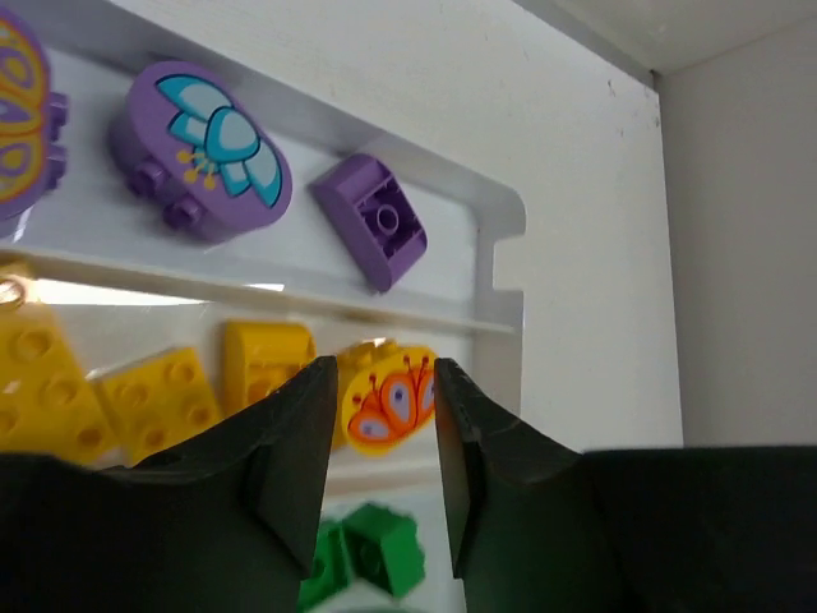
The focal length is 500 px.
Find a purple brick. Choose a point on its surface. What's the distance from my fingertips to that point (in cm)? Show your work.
Where the fingertips would meet: pixel (391, 368), depth ≈ 14.9 cm
Purple brick: pixel (361, 198), depth ≈ 22.6 cm
Forward = object depth - fingertip depth = 22.6 - 14.9 = 7.7 cm
Right of the fingertips ≈ -1.6 cm
Down from the fingertips ≈ -6.8 cm
Distance = √(forward² + right² + down²) = √(7.7² + (-1.6)² + (-6.8)²) = 10.4 cm
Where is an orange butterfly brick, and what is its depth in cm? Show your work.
Location: (387, 377)
Edges: (382, 452), (389, 341)
Span in the image = √((389 - 382)² + (452 - 341)²) = 111 px
Real span ≈ 4.8 cm
Distance = focal length × real span / span in the image = 500 × 4.8 / 111 = 21.6 cm
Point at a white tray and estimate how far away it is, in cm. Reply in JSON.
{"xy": [89, 235], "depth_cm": 17.3}
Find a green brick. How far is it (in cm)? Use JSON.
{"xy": [381, 537], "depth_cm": 21.5}
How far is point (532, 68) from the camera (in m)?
0.370
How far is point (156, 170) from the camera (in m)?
0.163
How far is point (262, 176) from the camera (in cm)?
18.4
